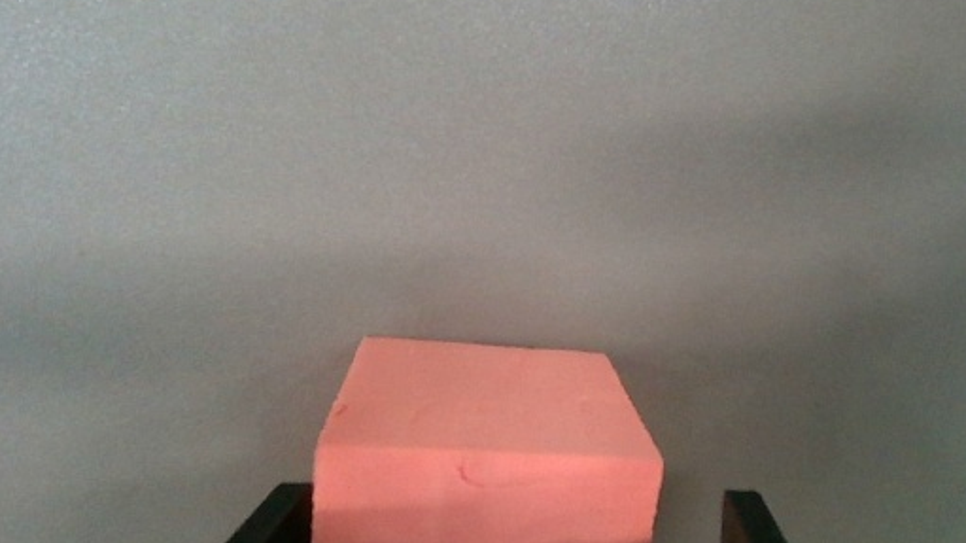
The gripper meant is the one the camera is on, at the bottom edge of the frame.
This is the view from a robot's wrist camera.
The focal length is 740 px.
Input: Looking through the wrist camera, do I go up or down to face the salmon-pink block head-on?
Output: Up
